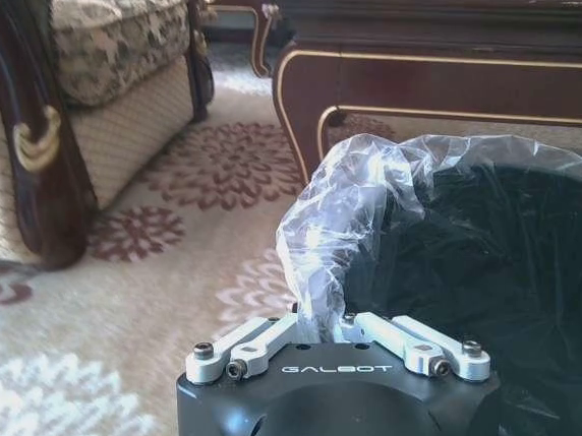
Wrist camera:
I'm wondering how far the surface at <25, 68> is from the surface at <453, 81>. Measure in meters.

0.707m

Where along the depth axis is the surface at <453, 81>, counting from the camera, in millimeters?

664mm

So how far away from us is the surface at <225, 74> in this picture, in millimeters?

2028mm

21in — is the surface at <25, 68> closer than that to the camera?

No

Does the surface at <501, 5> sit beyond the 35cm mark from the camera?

Yes

